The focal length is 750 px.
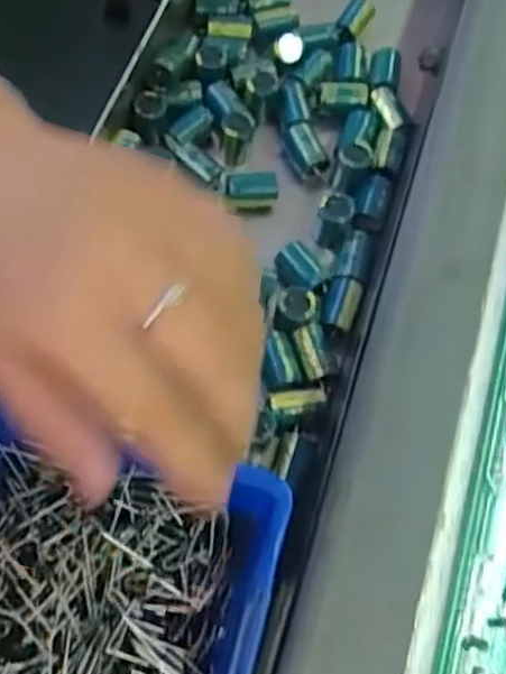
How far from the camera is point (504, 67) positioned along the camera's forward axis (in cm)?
37.9

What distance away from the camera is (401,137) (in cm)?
41.7

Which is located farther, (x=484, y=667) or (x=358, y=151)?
(x=358, y=151)

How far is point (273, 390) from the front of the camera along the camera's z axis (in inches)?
13.74

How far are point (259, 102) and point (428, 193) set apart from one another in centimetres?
11.4

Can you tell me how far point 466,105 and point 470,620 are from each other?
23.8 centimetres

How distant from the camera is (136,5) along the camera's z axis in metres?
1.53

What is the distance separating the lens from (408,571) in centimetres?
28.5

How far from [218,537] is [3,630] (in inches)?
3.52

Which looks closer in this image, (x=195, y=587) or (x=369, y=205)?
(x=195, y=587)

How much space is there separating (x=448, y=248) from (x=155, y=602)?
0.19 m

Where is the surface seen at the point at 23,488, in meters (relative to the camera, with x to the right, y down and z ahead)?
(-0.096, 0.063, 0.308)

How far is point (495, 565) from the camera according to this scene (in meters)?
0.30

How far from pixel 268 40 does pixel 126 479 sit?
287 millimetres

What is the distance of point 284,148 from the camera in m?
0.43

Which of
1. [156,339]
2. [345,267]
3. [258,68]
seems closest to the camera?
[156,339]

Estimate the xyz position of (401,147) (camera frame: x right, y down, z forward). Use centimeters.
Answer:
(8.0, -10.5, 41.6)

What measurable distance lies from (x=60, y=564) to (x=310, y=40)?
13.07 inches

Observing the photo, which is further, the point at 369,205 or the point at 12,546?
the point at 369,205

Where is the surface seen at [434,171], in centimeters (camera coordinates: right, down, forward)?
(8.4, -7.9, 35.7)

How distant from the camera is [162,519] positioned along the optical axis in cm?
30.4

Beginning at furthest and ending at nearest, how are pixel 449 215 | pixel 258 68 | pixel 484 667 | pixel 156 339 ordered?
pixel 258 68, pixel 449 215, pixel 484 667, pixel 156 339

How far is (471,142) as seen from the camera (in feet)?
1.18
